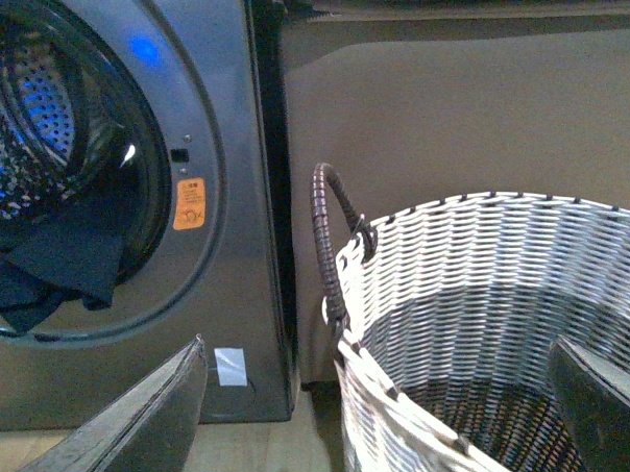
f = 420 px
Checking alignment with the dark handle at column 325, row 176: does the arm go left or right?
Left
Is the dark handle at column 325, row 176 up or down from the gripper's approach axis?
Down
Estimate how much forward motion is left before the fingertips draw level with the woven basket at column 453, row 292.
32.0 centimetres
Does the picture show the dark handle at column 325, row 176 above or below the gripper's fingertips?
Above
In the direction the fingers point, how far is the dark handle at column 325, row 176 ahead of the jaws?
19.6 centimetres
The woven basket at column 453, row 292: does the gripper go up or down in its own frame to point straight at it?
Down
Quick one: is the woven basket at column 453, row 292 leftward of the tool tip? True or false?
False
